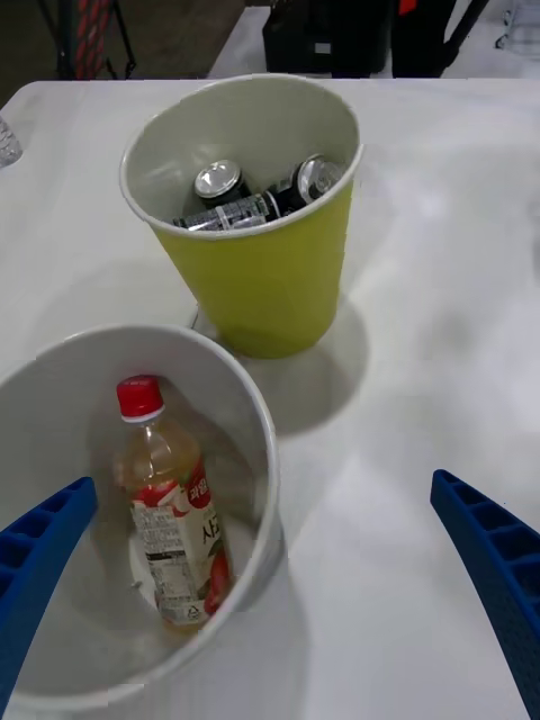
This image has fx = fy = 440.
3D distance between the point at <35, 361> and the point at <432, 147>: 63 centimeters
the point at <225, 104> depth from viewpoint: 43 centimeters
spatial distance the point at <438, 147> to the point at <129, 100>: 60 centimeters
